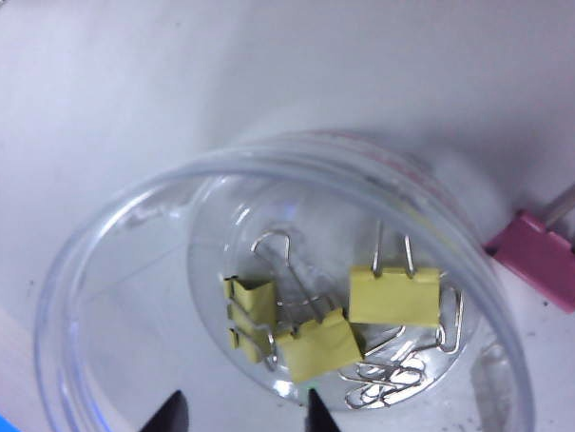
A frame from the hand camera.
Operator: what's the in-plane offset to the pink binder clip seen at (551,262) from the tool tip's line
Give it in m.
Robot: right: 0.079 / up: 0.012
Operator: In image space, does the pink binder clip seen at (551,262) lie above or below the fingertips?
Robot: above
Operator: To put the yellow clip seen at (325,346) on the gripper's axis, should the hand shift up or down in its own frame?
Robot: down
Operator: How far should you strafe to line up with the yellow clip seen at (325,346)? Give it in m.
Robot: right: 0.020
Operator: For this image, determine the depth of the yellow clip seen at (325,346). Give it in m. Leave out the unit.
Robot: 0.141
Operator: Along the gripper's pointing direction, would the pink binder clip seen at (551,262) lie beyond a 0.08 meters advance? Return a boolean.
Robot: false
